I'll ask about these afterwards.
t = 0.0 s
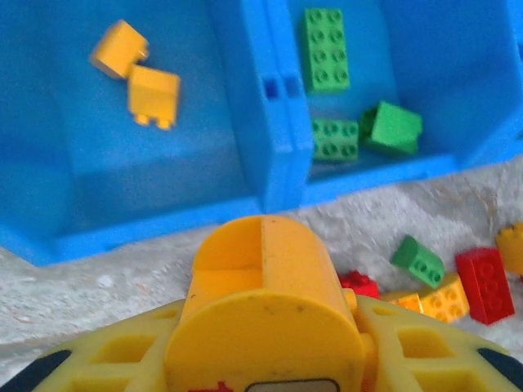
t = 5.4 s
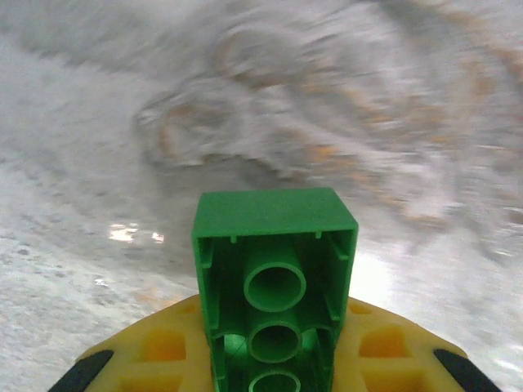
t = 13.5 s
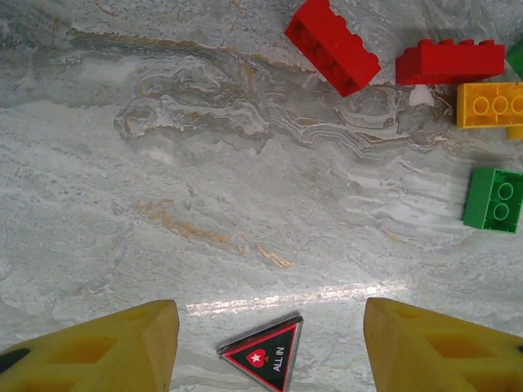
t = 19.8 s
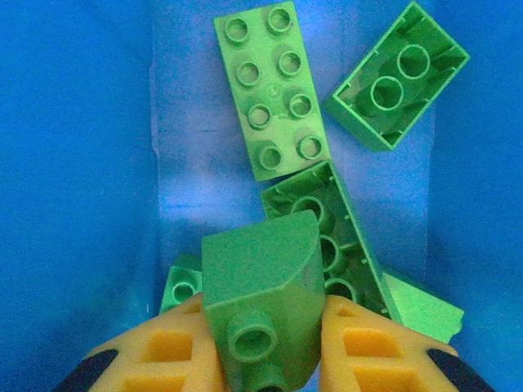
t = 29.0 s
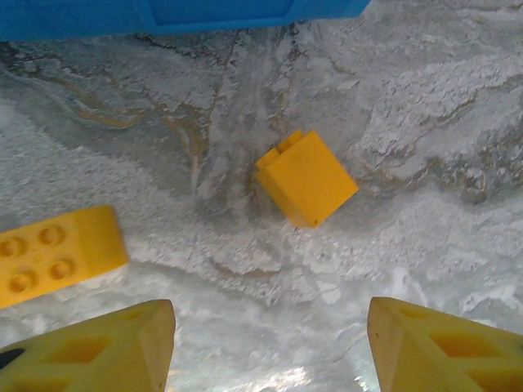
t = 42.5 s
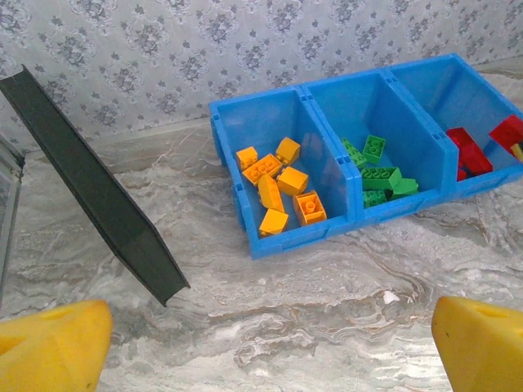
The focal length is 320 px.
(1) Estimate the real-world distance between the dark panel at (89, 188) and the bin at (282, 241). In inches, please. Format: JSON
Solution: {"answer_in": 9.5}
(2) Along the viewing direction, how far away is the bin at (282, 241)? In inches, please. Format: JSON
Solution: {"answer_in": 17.1}
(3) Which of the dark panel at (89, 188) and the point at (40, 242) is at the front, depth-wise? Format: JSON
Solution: {"answer": "dark panel at (89, 188)"}
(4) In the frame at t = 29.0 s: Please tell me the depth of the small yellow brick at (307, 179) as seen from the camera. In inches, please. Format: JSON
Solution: {"answer_in": 6.1}
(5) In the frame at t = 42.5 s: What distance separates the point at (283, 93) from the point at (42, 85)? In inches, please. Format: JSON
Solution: {"answer_in": 15.6}
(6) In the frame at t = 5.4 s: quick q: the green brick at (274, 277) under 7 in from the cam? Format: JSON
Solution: {"answer": true}
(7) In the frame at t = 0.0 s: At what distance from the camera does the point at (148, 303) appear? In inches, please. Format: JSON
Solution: {"answer_in": 10.0}
